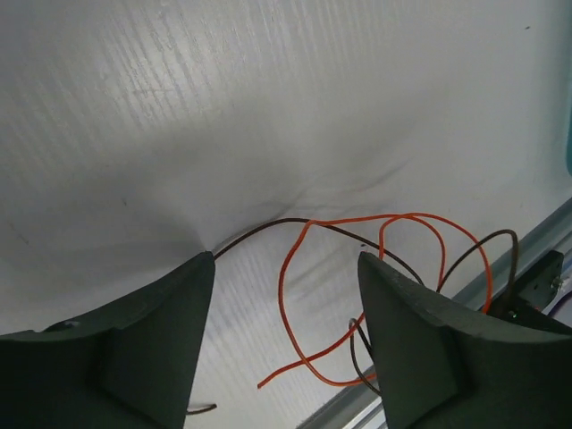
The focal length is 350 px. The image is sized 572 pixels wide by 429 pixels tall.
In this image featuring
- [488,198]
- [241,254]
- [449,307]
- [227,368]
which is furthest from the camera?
[488,198]

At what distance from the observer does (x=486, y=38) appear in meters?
0.194

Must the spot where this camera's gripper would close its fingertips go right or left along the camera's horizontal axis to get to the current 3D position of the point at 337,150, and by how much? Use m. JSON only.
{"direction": "right", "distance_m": 0.031}

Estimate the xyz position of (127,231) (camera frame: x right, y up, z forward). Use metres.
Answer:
(-0.057, -0.003, 0.134)

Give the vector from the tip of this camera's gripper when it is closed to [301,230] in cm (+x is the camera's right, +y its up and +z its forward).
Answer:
(1.4, 1.3, 2.6)

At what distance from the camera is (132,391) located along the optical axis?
7.5 centimetres

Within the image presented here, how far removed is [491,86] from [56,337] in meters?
0.251

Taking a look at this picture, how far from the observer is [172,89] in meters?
0.125

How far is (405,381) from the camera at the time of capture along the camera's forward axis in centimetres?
8.8

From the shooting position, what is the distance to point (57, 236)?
124 mm

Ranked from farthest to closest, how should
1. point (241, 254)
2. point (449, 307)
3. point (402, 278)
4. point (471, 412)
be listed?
1. point (241, 254)
2. point (402, 278)
3. point (449, 307)
4. point (471, 412)

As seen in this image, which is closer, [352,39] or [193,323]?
[193,323]

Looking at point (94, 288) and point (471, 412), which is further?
point (94, 288)

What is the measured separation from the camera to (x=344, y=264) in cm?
20.1

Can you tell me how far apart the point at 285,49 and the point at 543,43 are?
0.198 metres

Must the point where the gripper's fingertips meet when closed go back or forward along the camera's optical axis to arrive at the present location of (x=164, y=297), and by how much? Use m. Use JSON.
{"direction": "back", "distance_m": 0.054}

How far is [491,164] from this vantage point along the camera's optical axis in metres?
0.238

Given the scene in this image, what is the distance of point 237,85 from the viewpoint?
0.135 meters

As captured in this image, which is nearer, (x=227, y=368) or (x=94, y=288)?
(x=94, y=288)

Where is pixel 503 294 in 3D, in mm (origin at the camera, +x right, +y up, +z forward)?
(215, -67, 320)

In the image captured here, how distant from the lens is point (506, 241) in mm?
293

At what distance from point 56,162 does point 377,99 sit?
141 millimetres

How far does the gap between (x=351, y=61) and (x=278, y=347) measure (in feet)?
0.506

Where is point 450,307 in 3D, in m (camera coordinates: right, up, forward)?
(0.044, -0.021, 0.086)

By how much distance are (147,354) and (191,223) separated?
71 millimetres

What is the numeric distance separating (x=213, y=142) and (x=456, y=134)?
0.155 meters

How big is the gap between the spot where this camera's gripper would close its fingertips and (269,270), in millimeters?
26
